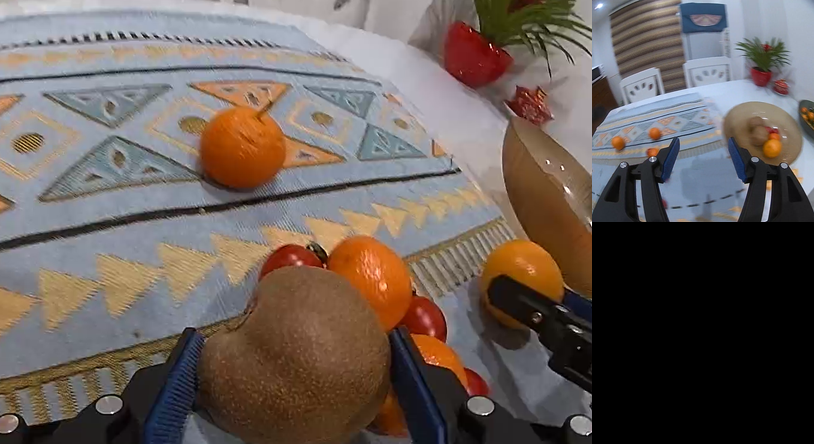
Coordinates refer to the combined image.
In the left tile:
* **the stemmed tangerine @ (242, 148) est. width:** 5 cm.
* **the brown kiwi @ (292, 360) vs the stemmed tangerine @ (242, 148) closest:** The brown kiwi.
